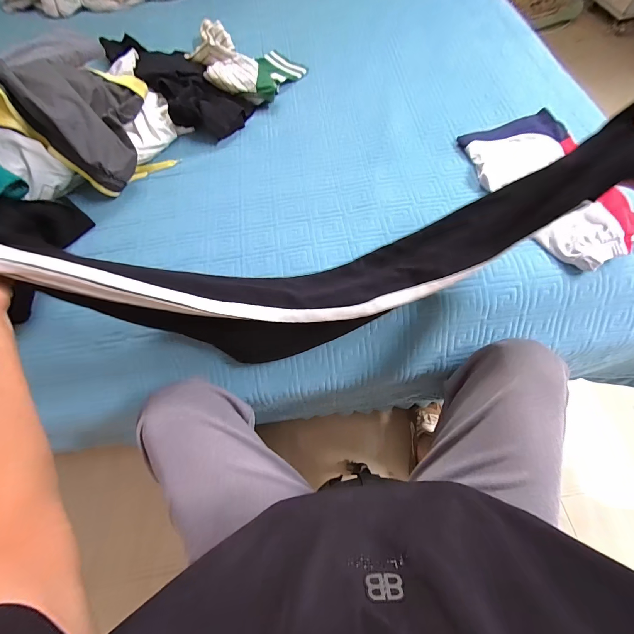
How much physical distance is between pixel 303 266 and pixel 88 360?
1.331 feet

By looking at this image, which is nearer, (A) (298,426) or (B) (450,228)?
(B) (450,228)

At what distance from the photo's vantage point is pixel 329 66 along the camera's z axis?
31.72 inches

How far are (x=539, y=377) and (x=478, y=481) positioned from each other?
0.549ft

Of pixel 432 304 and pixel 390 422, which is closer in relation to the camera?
pixel 432 304

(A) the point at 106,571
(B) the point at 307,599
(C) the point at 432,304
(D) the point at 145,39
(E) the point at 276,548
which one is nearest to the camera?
(B) the point at 307,599

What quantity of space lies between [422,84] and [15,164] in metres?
0.876

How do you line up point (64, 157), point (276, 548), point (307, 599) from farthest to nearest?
1. point (64, 157)
2. point (276, 548)
3. point (307, 599)

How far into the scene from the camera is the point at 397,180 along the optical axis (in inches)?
24.48

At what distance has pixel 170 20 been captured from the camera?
972mm

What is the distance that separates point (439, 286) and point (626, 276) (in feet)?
1.223

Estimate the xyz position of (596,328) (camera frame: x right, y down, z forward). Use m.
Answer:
(0.496, 0.020, 0.542)

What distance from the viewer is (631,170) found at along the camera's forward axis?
0.352m

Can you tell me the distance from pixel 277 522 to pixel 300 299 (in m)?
0.261

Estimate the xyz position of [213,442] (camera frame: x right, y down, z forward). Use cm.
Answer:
(-14.3, 17.3, 42.2)

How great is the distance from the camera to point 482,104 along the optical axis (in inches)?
27.57

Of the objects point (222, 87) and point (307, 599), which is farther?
point (222, 87)

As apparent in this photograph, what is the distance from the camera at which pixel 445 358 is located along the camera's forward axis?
1.797ft

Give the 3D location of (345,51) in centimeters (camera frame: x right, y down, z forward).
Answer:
(7.8, -71.4, 82.3)

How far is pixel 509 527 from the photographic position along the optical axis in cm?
24.7

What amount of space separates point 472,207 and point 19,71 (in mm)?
833

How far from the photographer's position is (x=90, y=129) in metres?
0.587

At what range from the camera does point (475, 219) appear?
417mm
